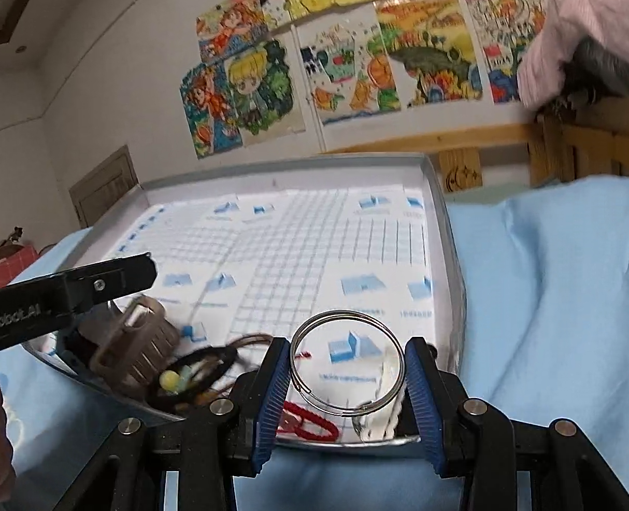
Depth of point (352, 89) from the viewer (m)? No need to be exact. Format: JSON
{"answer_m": 0.89}
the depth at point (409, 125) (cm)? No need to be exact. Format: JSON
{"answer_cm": 87}
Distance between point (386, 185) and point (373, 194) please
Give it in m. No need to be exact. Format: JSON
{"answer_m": 0.02}
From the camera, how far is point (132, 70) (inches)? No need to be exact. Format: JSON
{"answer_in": 46}
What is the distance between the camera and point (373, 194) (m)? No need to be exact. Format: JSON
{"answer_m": 0.28}
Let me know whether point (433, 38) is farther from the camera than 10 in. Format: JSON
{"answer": true}
